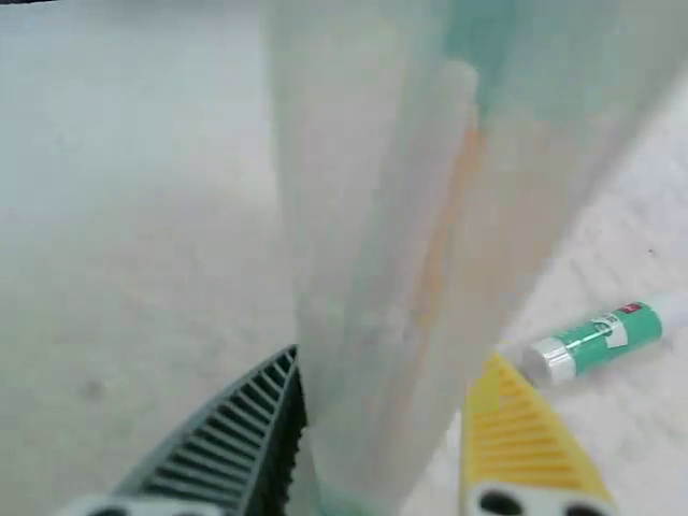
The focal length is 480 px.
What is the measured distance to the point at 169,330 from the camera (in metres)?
0.216

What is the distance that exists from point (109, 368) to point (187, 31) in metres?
0.248

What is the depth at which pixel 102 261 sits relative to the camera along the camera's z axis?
0.235 metres

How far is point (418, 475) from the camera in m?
0.185

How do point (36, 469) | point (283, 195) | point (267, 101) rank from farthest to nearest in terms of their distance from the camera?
point (267, 101) → point (283, 195) → point (36, 469)

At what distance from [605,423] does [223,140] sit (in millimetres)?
241

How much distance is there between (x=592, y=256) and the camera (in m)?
0.251

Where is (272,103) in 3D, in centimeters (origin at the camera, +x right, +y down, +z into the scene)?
(-4.4, -9.8, 30.4)

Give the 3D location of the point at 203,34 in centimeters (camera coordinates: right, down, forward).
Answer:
(-9.8, -15.8, 34.2)

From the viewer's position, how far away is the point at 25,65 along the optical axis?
12.39 inches

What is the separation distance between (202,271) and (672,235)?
246mm

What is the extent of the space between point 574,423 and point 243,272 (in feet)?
0.525

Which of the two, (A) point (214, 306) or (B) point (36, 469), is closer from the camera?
(B) point (36, 469)

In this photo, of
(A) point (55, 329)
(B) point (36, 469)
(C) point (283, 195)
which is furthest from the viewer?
(C) point (283, 195)

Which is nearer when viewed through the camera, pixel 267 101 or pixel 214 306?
pixel 214 306

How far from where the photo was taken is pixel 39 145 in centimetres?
27.6

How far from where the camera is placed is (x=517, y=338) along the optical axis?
0.220 metres

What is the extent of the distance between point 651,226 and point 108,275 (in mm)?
282

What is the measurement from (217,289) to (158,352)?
3.8cm

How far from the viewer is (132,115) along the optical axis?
0.963 ft

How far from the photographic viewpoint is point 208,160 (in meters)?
0.276

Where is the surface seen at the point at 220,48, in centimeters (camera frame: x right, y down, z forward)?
(-8.4, -14.5, 33.4)

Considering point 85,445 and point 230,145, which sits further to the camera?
point 230,145
